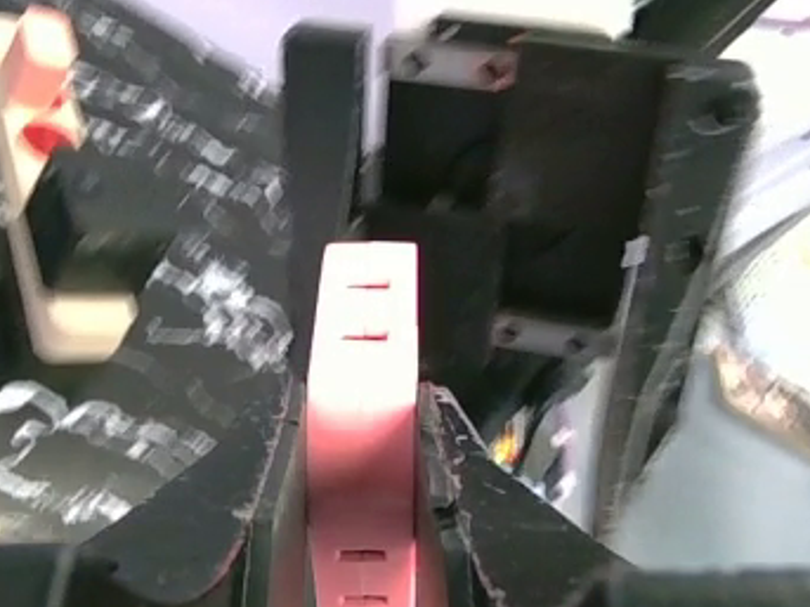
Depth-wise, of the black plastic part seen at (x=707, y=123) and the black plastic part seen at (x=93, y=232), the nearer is the black plastic part seen at (x=707, y=123).
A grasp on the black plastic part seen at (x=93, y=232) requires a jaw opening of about 3 inches.
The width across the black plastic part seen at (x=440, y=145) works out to 1 inch.
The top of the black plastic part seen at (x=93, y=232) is 4 inches above the table.
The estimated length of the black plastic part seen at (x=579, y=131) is 3 inches.
